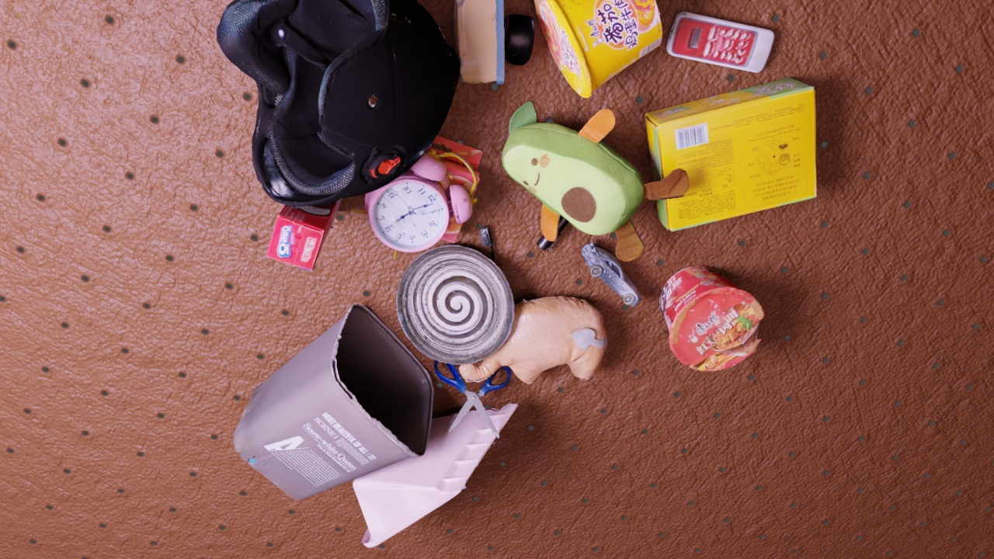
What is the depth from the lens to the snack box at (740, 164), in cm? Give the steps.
Edge pixels: (655, 168), (816, 129)
Actual size across the line of sight ≈ 22.6 cm
Apparent size = √((816 - 655)² + (168 - 129)²) = 166 px
Focal length ≈ 710 px
Depth = focal length × actual size / apparent size = 710 × 22.6 / 166 = 96.7 cm
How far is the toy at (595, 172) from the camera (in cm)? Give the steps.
Edge pixels: (506, 172), (686, 172)
Actual size across the line of sight ≈ 23.8 cm
Apparent size = 686 - 506 = 180 px
Depth = focal length × actual size / apparent size = 710 × 23.8 / 180 = 93.9 cm
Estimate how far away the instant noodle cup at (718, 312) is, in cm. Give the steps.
Edge pixels: (703, 266), (703, 371)
Actual size across the line of sight ≈ 15.6 cm
Apparent size = 371 - 266 = 105 px
Depth = focal length × actual size / apparent size = 710 × 15.6 / 105 = 105.5 cm
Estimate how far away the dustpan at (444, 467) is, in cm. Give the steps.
Edge pixels: (364, 521), (516, 405)
Actual size across the line of sight ≈ 29.2 cm
Apparent size = √((516 - 364)² + (521 - 405)²) = 191 px
Depth = focal length × actual size / apparent size = 710 × 29.2 / 191 = 108.5 cm
